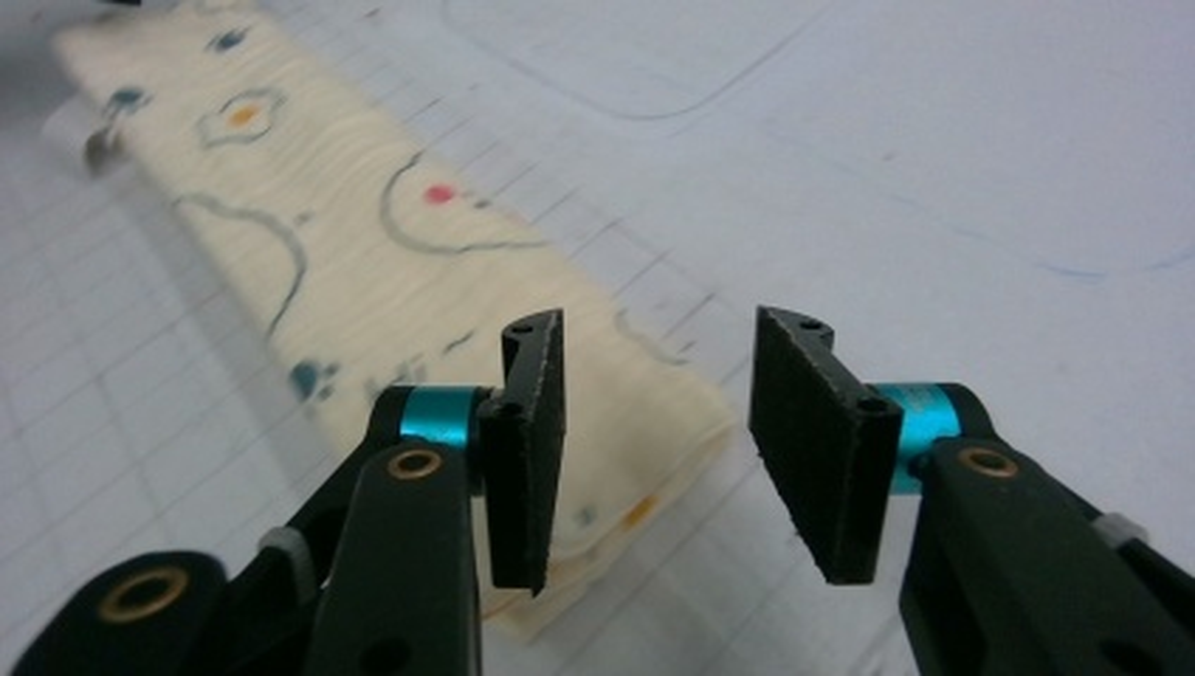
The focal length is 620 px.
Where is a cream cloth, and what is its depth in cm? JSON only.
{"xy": [384, 271], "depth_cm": 16.3}
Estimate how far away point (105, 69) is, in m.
0.248
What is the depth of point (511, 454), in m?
0.071
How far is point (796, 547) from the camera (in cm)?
12.7
